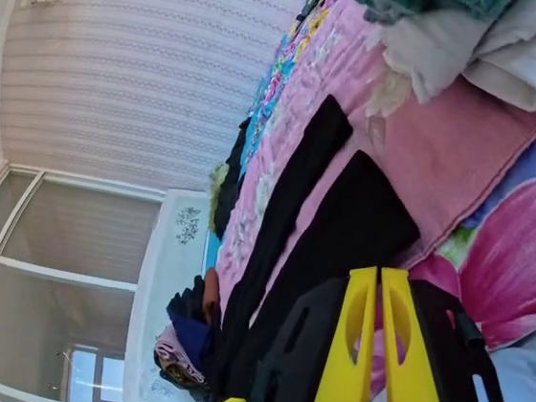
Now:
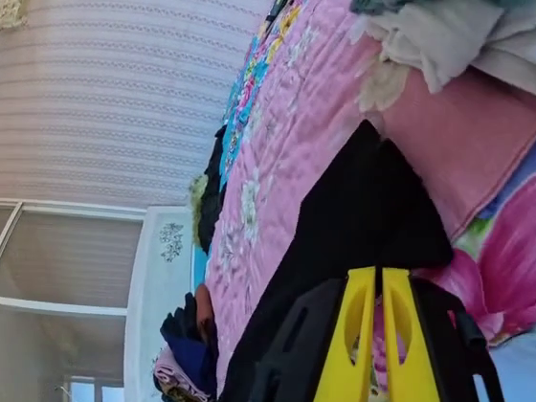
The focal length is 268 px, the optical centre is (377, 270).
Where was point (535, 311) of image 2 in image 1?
[514, 326]
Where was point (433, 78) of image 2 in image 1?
[421, 89]
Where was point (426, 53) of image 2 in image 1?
[414, 65]
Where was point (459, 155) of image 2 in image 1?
[448, 165]
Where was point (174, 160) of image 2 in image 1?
[198, 146]
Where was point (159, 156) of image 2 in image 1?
[183, 141]
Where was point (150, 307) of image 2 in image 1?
[160, 286]
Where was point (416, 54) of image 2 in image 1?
[407, 65]
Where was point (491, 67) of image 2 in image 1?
[479, 79]
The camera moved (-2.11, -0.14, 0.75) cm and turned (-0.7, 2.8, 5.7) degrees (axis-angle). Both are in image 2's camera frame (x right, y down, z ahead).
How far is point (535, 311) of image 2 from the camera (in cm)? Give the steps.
In image 1: (514, 326)
Lens distortion: too large to triangulate
Estimated depth ~ 16.8 cm
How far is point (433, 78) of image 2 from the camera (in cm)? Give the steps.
In image 1: (421, 89)
Lens distortion: too large to triangulate
Estimated depth ~ 11.8 cm
